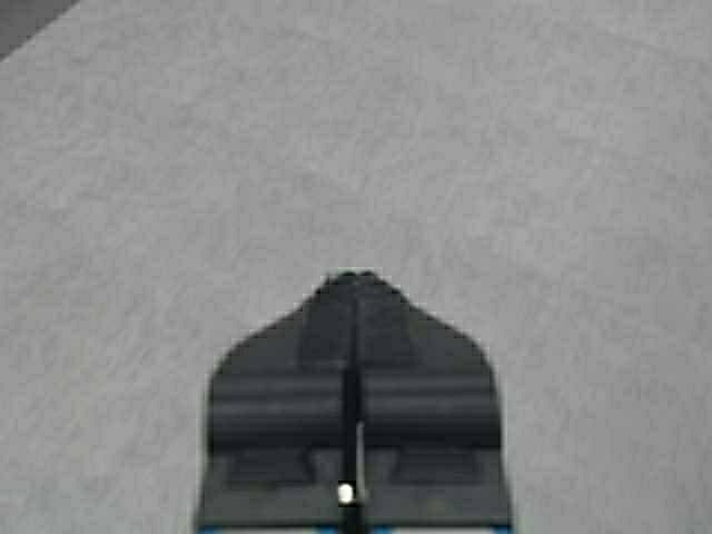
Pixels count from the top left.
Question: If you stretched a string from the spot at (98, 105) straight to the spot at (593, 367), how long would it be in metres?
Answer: About 1.20m.

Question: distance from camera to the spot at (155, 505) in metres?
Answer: About 1.16m.

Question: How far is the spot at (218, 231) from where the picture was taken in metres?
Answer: About 1.45m.

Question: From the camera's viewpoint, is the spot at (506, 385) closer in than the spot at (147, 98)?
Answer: Yes.

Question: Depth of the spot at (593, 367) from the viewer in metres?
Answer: About 1.29m.

